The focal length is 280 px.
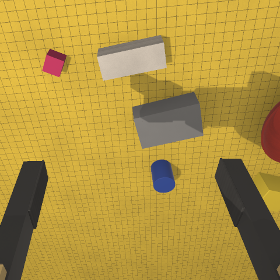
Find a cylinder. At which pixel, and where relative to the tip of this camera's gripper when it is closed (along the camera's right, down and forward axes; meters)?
(162, 176), offset (0.037, 0.035, 0.239)

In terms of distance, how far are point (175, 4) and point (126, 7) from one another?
53 millimetres

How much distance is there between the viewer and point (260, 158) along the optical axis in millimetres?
450

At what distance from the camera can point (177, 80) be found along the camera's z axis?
14.22 inches

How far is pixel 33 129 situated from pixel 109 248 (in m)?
0.316

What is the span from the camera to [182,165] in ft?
1.472

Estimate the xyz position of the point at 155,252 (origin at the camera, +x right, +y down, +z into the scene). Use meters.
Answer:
(0.031, 0.234, 0.588)

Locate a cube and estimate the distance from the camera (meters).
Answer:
(54, 62), 0.313 meters

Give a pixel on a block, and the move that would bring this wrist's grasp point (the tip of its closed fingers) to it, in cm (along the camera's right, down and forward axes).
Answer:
(132, 58), offset (-0.4, -10.8, 14.2)

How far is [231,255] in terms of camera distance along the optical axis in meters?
0.607

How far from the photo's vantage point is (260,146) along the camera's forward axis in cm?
43.5

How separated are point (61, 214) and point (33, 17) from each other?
33.9 cm

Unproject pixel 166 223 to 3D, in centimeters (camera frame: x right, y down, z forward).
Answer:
(4.9, 15.6, 53.2)

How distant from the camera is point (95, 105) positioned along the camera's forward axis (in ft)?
1.225

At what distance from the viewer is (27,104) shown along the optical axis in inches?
14.37

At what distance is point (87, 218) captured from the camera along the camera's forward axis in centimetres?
51.2
